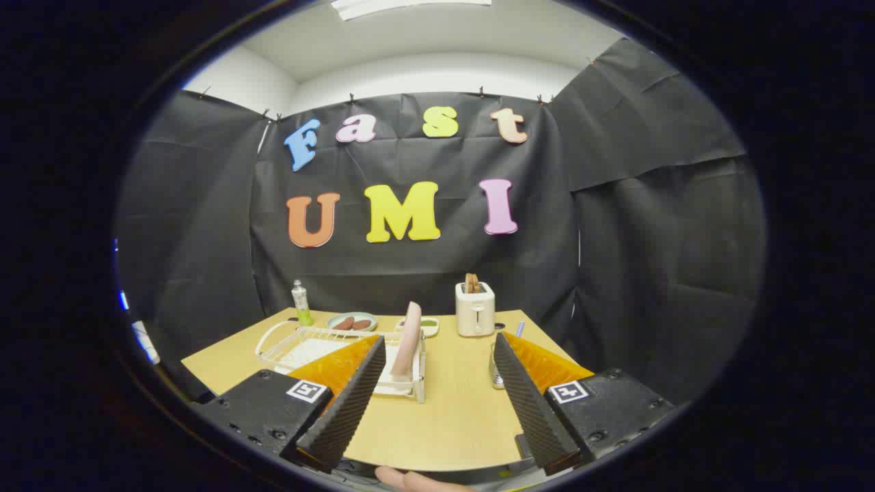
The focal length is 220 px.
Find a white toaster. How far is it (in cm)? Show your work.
Pixel: (475, 303)
Endpoints: (456, 310), (494, 308)
Apparent size = √((494 - 456)² + (310 - 308)²) = 38 px
Actual size ≈ 12.1 cm
Depth = focal length · actual size / apparent size = 220 · 12.1 / 38 = 70.1 cm
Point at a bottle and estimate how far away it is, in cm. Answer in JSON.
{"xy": [299, 292], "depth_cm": 69.2}
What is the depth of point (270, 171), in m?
0.902
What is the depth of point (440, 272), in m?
0.992
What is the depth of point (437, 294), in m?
0.992
